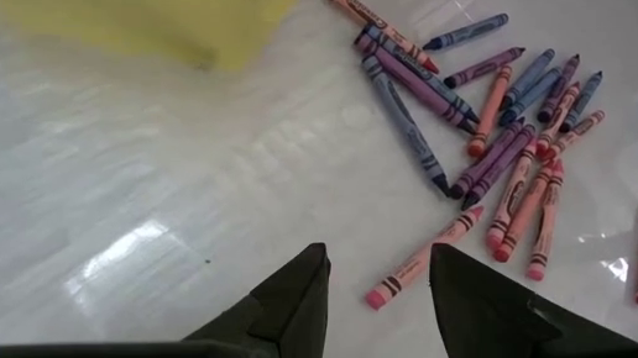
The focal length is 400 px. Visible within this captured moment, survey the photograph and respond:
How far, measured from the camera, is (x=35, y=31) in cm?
17.8

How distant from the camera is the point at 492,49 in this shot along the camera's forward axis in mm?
293

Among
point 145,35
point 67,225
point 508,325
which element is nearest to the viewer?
point 508,325

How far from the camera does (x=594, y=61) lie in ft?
1.129

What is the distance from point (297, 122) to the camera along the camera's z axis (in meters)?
0.211

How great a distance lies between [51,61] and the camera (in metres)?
0.176

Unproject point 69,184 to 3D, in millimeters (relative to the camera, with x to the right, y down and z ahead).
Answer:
(-98, 2, 162)

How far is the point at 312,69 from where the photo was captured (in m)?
0.226

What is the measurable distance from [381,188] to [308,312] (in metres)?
0.146

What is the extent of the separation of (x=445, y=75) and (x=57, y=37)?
215 mm

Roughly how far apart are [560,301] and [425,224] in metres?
0.105

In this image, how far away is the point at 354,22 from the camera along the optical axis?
0.250 metres

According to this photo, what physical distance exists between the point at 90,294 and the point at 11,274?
0.026 metres

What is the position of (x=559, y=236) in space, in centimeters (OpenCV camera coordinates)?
(16.0, 3.8, 25.4)

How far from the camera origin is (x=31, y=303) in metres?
0.144

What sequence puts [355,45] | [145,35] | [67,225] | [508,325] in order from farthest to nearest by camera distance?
[355,45], [145,35], [67,225], [508,325]

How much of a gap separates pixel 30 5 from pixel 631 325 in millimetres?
376

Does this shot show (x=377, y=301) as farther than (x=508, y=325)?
Yes

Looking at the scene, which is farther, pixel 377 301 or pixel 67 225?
pixel 377 301

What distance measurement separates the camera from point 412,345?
0.628 ft

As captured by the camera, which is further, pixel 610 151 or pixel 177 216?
pixel 610 151

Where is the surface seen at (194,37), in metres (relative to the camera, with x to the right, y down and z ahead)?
(-0.057, -0.066, 0.191)

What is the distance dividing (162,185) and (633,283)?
1.018ft
